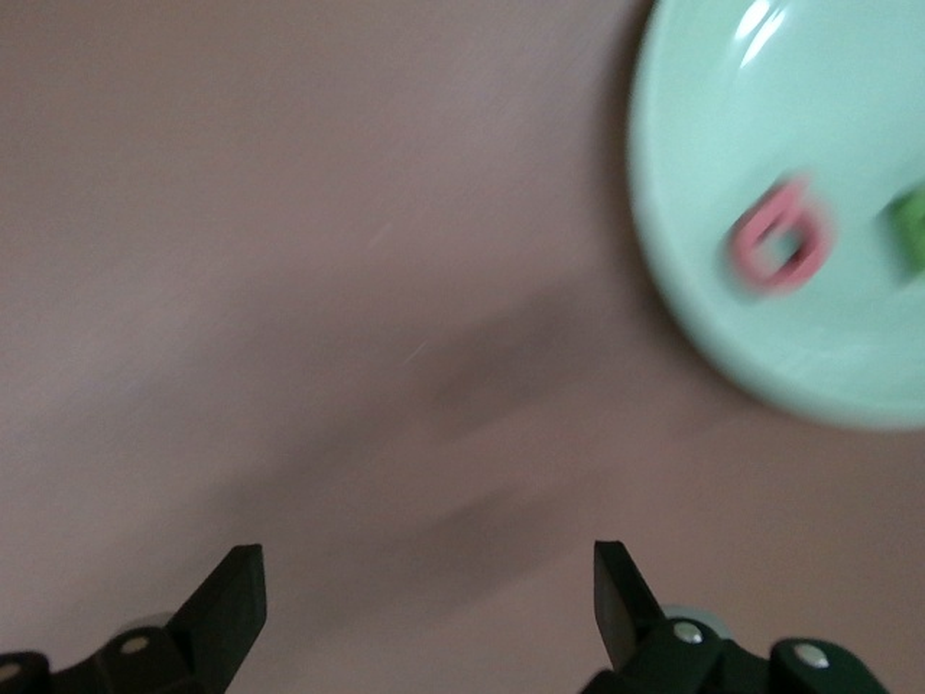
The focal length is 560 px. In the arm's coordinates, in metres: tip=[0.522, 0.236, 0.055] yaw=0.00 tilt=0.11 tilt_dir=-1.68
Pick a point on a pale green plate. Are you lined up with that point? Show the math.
Pale green plate: at (756, 90)
Where the gripper would land: (439, 464)
Gap right in the image ≈ 0.112 m
Gap up in the image ≈ 0.137 m
Image right, in the arm's axes = (cos(yaw), sin(yaw)) = (cos(0.00), sin(0.00)) = (1.000, 0.000)
Image up, in the arm's axes = (-sin(yaw), cos(yaw)) = (0.000, 1.000)
Move = gap right * image right + gap up * image up = 0.112 * (1.000, 0.000) + 0.137 * (0.000, 1.000) = (0.112, 0.137) m
Target = tip + move = (0.522, 0.236) + (0.112, 0.137) = (0.634, 0.373) m
Length of the move = sqrt(0.112^2 + 0.137^2) = 0.177 m
Lined up (within 0.02 m)? 0.177 >= 0.02, so no
